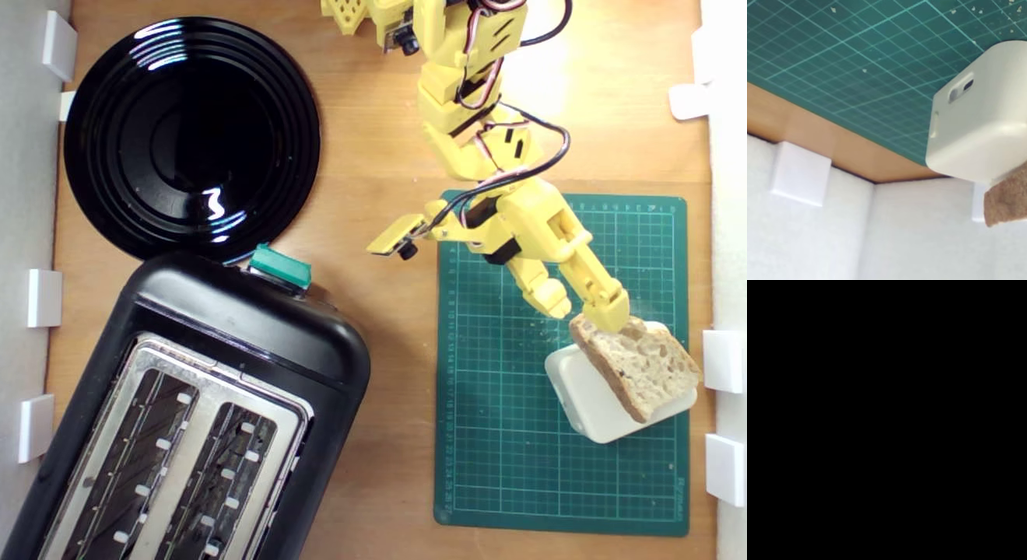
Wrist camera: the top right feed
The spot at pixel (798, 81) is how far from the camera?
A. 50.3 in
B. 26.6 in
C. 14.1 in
C

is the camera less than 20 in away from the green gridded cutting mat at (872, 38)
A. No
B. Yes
B

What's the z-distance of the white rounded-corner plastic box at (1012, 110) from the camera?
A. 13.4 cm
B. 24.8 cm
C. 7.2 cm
B

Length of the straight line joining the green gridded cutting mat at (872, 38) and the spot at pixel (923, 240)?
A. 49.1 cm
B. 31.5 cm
B

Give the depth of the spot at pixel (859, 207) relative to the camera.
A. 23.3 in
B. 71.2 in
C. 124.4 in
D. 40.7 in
A

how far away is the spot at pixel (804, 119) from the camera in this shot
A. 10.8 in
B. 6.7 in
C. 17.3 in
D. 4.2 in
C

